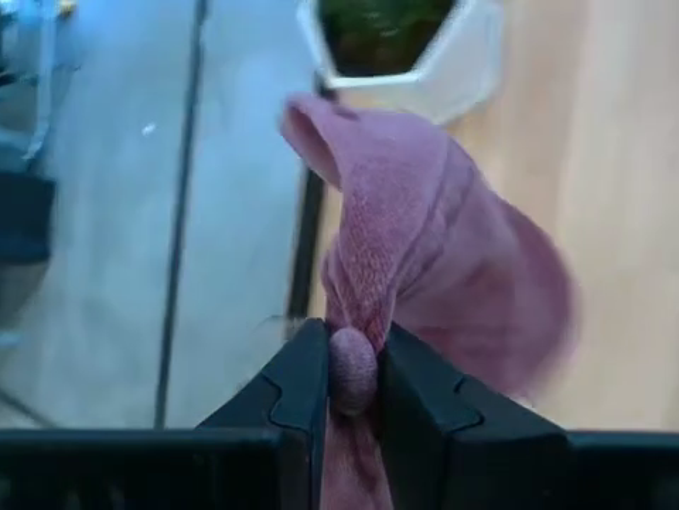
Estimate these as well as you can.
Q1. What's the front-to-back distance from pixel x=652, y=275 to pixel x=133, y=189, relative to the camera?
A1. 1.61m

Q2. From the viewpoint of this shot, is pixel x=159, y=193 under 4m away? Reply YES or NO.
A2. YES

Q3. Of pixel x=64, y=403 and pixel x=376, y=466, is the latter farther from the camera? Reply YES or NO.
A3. NO

